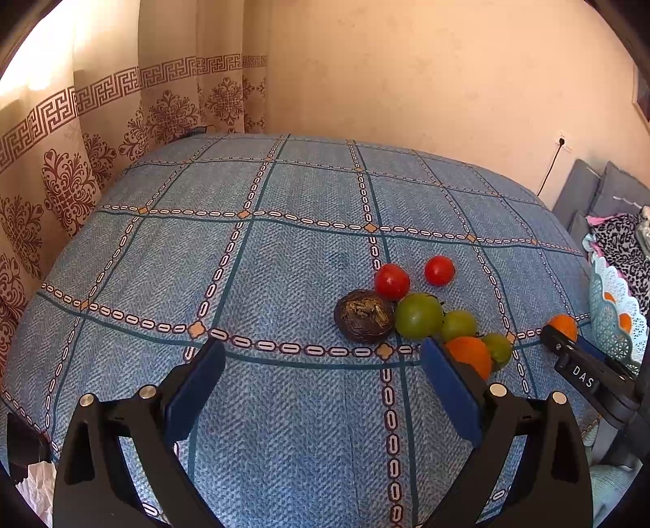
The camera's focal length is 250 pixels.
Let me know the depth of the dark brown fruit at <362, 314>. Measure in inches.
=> I'd estimate 6.1in.
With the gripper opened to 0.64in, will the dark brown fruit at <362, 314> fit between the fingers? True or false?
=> false
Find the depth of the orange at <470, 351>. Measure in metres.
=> Maybe 0.127m.
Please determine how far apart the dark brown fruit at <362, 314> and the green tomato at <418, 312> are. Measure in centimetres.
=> Roughly 3.7cm in a straight line.
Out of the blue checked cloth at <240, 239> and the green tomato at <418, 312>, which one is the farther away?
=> I'd go with the blue checked cloth.
